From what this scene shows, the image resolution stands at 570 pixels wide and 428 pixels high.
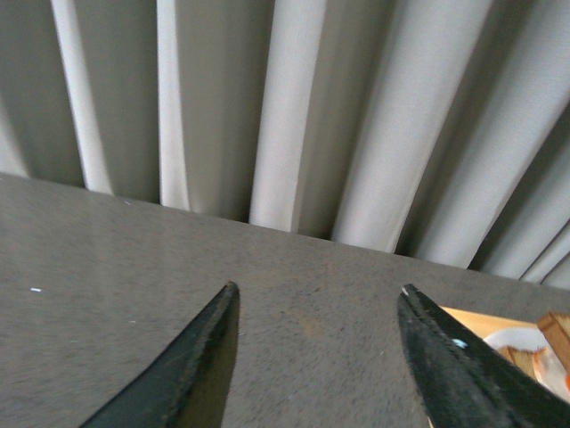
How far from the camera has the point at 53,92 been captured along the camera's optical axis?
1.563 ft

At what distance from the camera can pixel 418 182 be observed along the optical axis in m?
0.44

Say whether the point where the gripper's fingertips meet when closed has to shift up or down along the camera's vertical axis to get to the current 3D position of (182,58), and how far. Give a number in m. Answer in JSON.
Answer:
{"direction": "up", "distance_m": 0.189}

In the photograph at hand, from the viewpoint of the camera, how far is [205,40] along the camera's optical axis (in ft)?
1.23

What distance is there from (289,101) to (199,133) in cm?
11.6

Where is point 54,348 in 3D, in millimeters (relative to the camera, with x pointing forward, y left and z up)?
(306, 200, -113)

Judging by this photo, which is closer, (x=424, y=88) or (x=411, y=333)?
(x=411, y=333)

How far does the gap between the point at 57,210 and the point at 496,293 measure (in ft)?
1.99

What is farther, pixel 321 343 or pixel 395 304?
pixel 395 304

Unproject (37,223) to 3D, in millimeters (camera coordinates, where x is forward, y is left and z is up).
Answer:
(446, 314, -6)

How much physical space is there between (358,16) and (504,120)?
20.1 centimetres

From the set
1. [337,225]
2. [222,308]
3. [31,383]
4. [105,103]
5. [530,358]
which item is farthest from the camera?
[337,225]

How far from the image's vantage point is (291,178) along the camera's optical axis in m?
0.47

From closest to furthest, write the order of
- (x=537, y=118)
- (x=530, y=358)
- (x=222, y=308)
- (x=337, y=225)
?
(x=222, y=308) < (x=530, y=358) < (x=537, y=118) < (x=337, y=225)

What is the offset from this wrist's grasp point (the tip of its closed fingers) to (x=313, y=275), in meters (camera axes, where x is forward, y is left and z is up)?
(0.350, -0.027, -0.050)

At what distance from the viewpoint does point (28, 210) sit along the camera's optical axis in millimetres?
464

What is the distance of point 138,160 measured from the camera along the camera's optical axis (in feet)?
1.67

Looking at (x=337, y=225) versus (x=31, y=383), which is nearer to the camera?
(x=31, y=383)

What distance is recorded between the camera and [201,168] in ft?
1.53

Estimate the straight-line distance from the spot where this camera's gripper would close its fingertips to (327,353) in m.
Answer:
0.28

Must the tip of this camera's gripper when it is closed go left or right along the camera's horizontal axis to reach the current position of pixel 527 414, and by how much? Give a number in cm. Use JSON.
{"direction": "right", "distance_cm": 3.1}

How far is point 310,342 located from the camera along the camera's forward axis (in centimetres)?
35.7

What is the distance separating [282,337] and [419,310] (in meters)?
0.29

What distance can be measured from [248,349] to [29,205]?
366 mm

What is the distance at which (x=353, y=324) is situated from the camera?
1.279 feet

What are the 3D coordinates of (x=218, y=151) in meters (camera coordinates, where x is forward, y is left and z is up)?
(0.466, 0.087, 0.088)

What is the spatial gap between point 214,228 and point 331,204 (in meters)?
0.18
